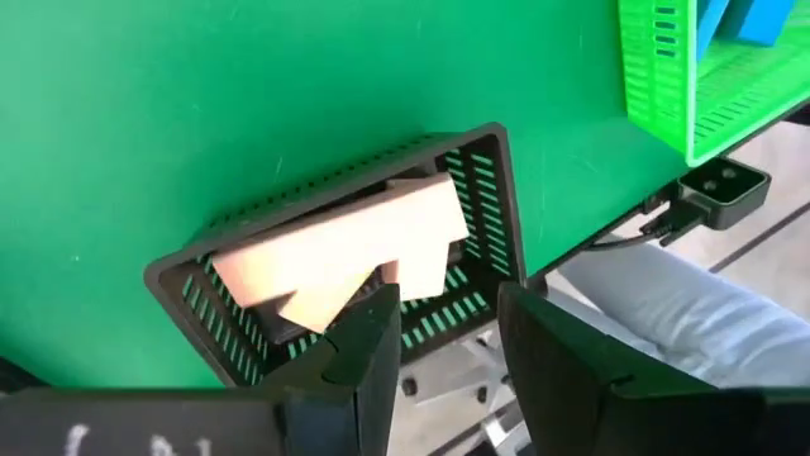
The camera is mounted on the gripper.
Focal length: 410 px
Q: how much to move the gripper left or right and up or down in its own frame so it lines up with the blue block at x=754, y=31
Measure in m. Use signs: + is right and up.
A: (+0.199, +0.086)
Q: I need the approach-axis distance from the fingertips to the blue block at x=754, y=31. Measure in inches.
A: 7.0
